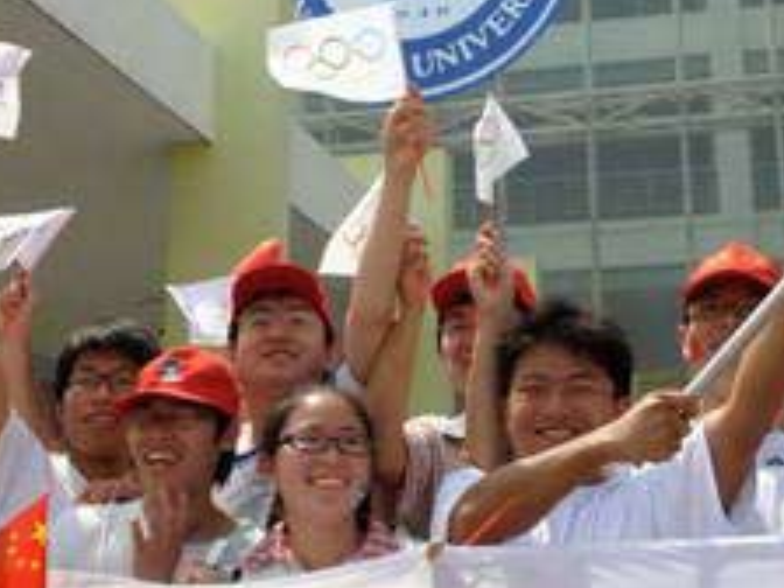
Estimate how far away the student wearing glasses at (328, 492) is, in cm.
223.2
